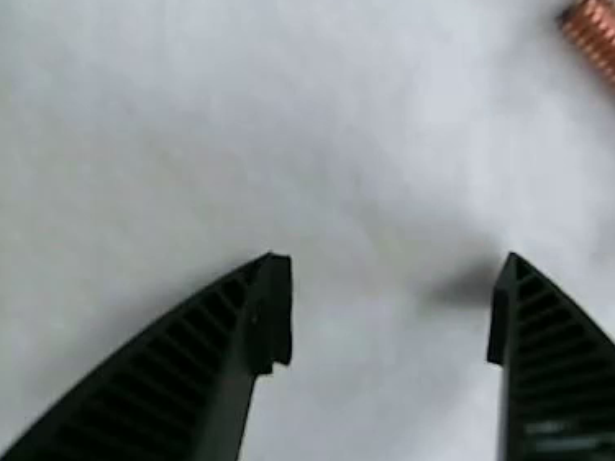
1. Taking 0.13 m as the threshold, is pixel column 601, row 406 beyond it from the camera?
Nope.
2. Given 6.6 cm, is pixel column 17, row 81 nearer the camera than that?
Nope.
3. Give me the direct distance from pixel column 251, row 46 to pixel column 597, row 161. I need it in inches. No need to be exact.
2 in.
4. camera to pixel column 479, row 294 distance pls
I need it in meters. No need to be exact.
0.13 m.
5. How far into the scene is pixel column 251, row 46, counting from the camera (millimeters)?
119 mm.
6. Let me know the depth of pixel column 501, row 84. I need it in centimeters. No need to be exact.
12 cm.
